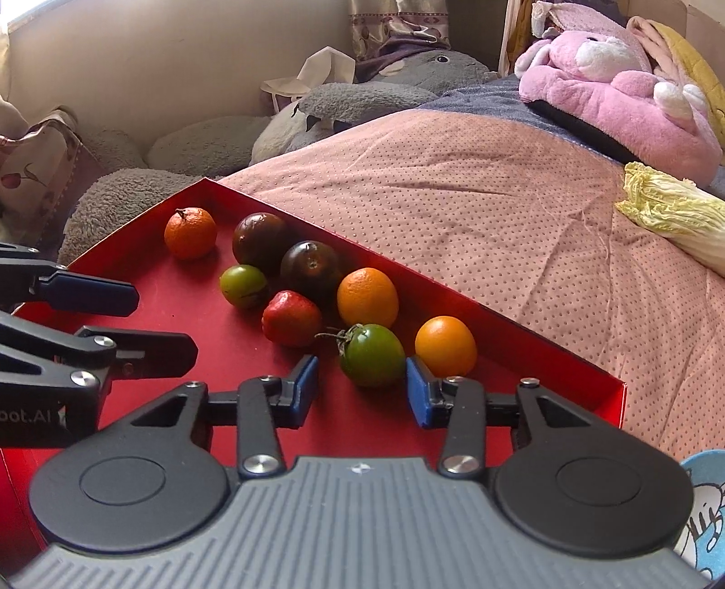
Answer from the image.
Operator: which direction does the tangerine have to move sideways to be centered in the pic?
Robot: Right.
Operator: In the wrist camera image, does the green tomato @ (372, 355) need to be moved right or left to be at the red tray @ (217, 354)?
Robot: Left.
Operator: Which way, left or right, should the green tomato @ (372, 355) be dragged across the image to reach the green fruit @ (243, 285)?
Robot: Left.
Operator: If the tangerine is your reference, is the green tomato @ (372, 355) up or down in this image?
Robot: Down.
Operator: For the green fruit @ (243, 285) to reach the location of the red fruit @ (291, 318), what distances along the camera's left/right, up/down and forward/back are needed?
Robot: 33 mm right, 16 mm down, 21 mm back.
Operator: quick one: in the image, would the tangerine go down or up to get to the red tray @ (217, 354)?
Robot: Down.
